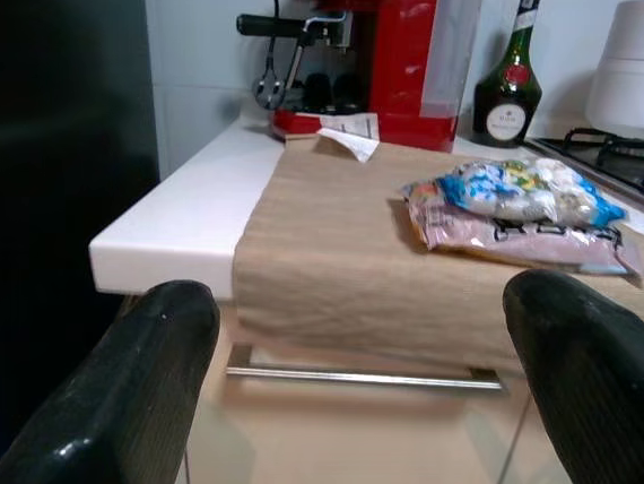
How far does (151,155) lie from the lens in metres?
0.737

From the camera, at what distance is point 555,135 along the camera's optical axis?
30.90 inches

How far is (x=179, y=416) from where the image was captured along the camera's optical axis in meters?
0.079

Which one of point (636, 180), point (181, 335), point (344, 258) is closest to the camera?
point (181, 335)

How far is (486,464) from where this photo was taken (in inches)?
15.38

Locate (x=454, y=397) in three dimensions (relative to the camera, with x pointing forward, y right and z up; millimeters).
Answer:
(354, 103, -121)

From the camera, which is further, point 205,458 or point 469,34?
point 469,34

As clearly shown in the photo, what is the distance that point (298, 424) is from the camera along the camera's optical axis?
364 millimetres

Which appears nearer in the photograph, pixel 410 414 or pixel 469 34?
pixel 410 414

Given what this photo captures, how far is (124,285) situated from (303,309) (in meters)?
0.118

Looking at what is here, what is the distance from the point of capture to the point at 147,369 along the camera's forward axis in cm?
6.6

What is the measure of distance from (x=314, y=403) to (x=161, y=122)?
60.6 centimetres

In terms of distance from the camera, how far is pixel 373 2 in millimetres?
545

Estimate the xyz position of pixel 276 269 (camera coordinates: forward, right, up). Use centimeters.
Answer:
(28.8, -2.9, -1.8)

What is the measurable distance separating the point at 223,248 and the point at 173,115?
568mm

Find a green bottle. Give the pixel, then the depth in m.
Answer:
(507, 87), 0.675 m

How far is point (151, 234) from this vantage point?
0.985 ft

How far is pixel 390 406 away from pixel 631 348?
31.2 centimetres
